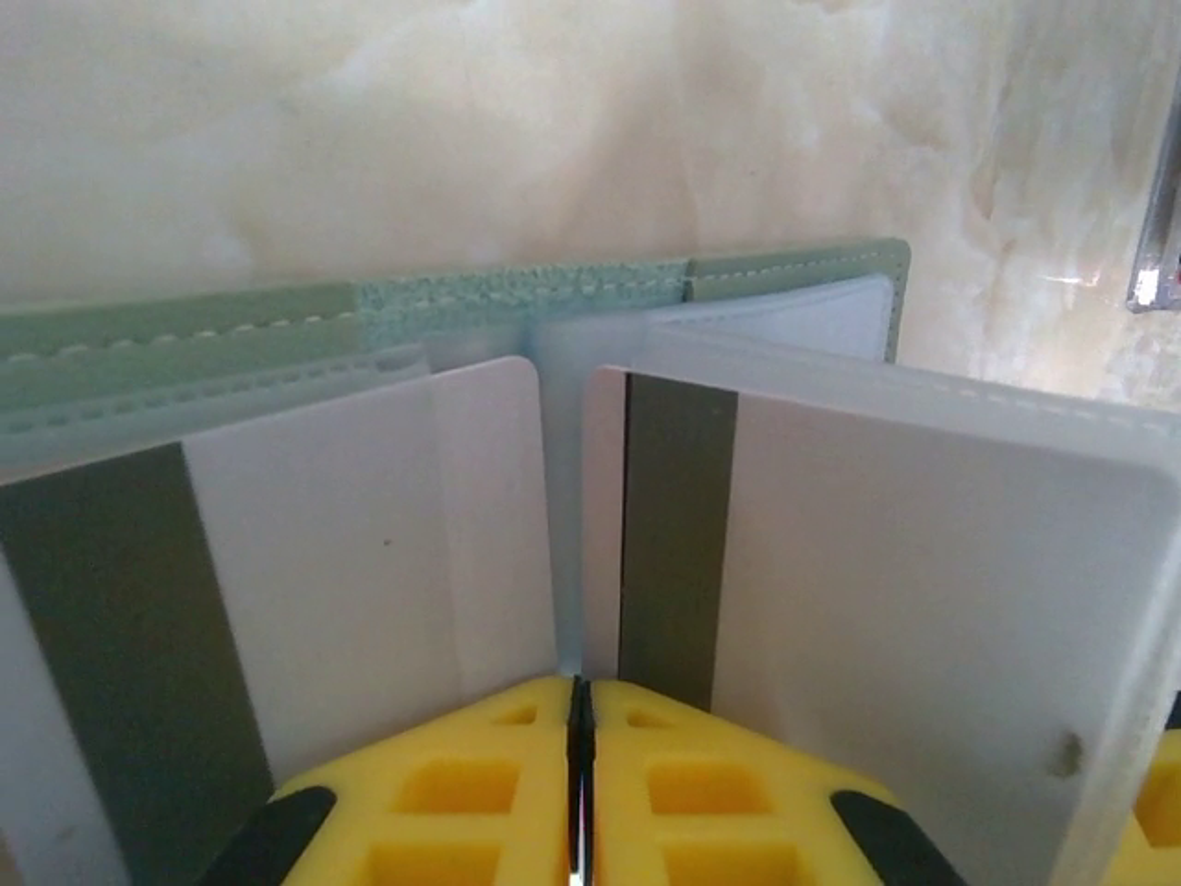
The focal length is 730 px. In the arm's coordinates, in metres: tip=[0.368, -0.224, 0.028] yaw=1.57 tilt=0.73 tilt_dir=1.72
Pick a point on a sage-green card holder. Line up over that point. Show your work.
Sage-green card holder: at (556, 288)
Going straight down, the gripper lands at: (548, 686)
Error right in the picture: about 0.004 m
Error up in the picture: about 0.053 m
Picture right, in the arm's axes = (cos(yaw), sin(yaw)) = (cos(1.57), sin(1.57)) = (0.001, 1.000)
Picture up, in the arm's axes = (-sin(yaw), cos(yaw)) = (-1.000, 0.001)
Move = error right * picture right + error up * picture up = 0.004 * (0.001, 1.000) + 0.053 * (-1.000, 0.001) = (-0.053, 0.004) m
Goal = tip + move = (0.368, -0.224) + (-0.053, 0.004) = (0.315, -0.220) m
Distance to move = sqrt((-0.053)^2 + 0.004^2) = 0.053 m
Lined up to begin with (within 0.02 m)? 0.053 >= 0.02, so no
